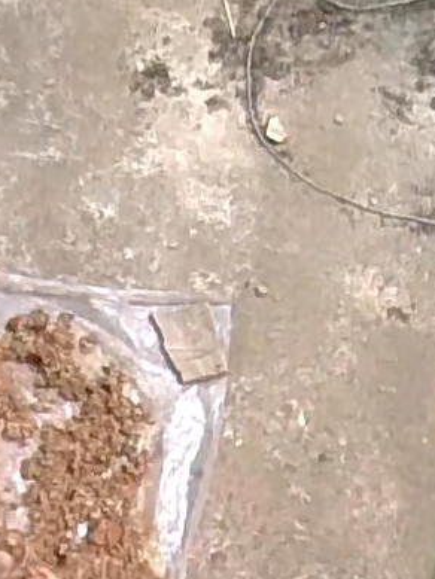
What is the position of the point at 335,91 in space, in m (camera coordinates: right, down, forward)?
(0.244, -0.408, 1.761)

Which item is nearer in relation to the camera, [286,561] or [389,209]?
[286,561]

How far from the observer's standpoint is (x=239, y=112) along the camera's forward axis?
170.7cm

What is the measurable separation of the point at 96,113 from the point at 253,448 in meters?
0.740

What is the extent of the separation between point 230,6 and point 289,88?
0.243 meters

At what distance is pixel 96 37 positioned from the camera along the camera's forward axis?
1761 millimetres

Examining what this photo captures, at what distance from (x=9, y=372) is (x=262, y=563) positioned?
1.761ft

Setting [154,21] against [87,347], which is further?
[154,21]

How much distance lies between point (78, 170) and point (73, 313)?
1.002 ft

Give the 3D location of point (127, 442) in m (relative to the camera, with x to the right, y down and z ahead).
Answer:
(-0.152, 0.260, 1.392)

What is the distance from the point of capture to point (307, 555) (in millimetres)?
1358

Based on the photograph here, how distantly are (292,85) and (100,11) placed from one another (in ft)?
1.436

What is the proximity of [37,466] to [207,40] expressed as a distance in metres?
0.957

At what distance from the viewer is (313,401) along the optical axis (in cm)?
146.9

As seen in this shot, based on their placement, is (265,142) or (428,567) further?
(265,142)

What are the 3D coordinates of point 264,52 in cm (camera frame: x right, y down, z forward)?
(9.7, -49.4, 178.3)

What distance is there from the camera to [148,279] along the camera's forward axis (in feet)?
5.026

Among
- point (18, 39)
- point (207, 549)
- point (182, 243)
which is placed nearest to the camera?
point (207, 549)

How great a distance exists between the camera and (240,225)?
1591mm

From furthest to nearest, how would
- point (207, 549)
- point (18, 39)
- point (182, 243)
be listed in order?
point (18, 39) → point (182, 243) → point (207, 549)

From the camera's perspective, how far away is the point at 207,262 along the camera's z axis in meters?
1.554

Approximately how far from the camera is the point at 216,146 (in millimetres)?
1668

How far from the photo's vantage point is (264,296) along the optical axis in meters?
1.523
